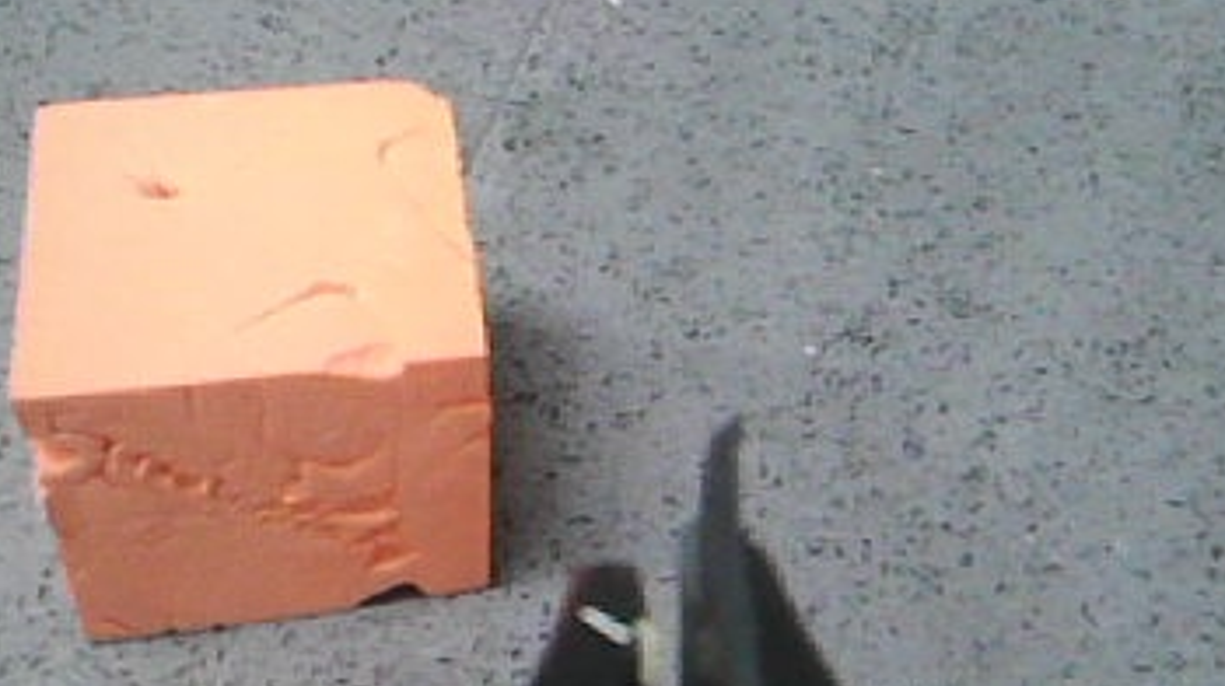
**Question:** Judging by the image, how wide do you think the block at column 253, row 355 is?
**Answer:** About 6.2 centimeters, judging by the image.

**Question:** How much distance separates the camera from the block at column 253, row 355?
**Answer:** 23.4 centimeters from the camera.

